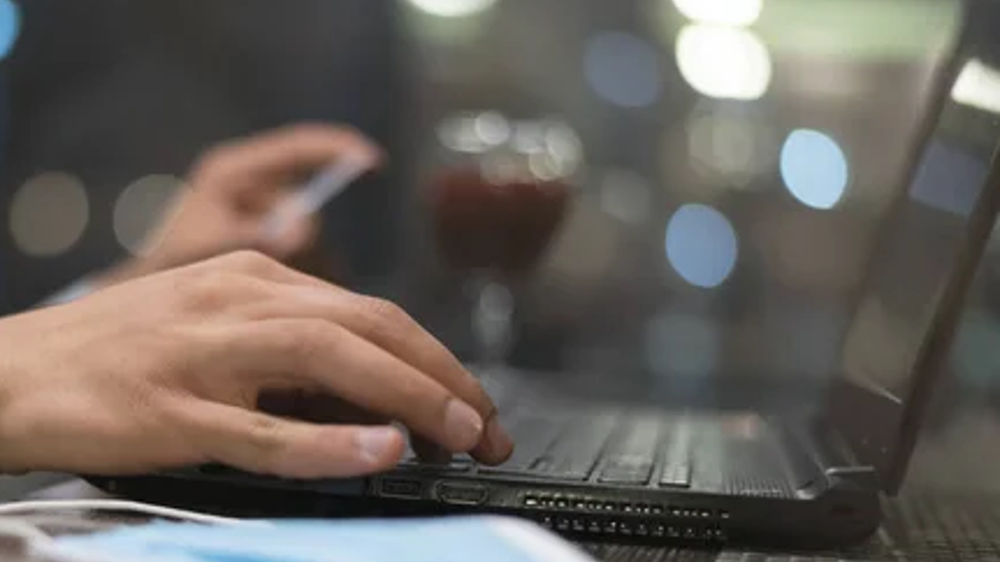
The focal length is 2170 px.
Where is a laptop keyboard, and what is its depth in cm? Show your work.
Pixel: (599, 449)
Endpoints: (411, 458), (718, 435)
Size in the image = √((718 − 411)² + (458 − 435)²) = 308 px
Real size ≈ 10.0 cm
Distance from the camera = focal length × real size / size in the image = 2170 × 10.0 / 308 = 70.5 cm
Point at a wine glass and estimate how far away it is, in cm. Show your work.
Pixel: (500, 212)
Endpoints: (481, 365), (511, 121)
Size in the image = √((511 − 481)² + (365 − 121)²) = 246 px
Real size ≈ 11.7 cm
Distance from the camera = focal length × real size / size in the image = 2170 × 11.7 / 246 = 103.2 cm
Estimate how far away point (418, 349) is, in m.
0.61
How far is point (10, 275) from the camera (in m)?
1.35
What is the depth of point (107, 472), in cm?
62.0
